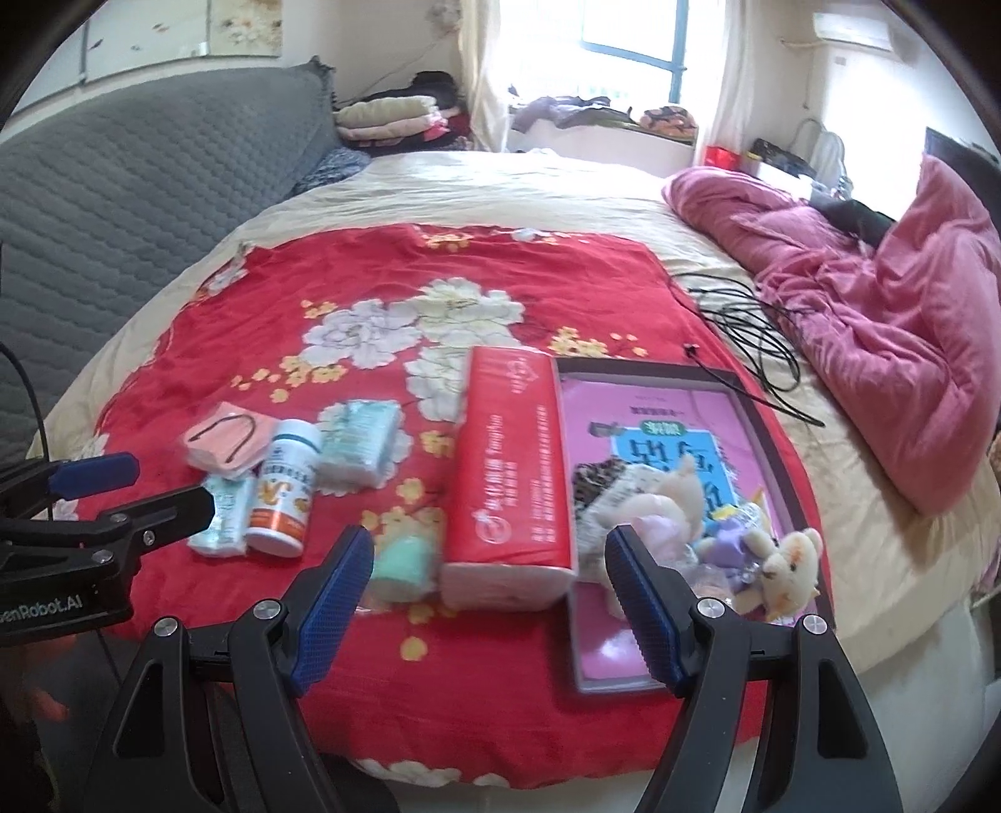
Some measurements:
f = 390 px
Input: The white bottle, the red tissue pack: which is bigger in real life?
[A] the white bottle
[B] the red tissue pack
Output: B
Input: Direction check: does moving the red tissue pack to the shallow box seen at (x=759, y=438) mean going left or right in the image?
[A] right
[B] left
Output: A
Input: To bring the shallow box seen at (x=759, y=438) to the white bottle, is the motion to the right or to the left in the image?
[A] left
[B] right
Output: A
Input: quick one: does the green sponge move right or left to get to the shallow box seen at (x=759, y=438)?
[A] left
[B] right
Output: B
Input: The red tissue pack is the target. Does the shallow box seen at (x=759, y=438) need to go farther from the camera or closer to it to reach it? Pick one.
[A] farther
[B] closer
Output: B
